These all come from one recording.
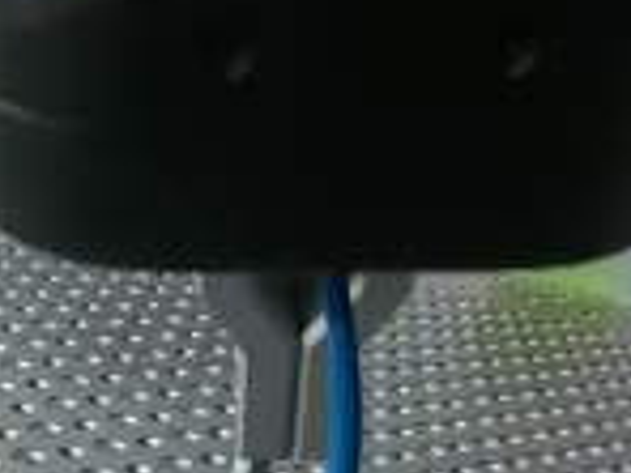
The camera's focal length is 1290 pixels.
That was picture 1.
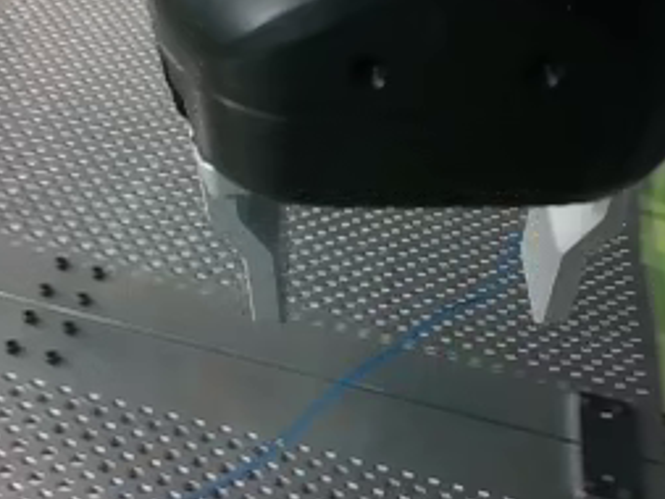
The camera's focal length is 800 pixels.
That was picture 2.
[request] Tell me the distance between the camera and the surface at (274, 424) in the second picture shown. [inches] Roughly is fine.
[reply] It's 24 inches away.
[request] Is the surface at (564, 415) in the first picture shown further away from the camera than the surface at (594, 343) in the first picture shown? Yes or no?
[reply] No
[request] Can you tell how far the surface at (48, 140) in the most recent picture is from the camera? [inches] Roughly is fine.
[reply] The depth is 30 inches.
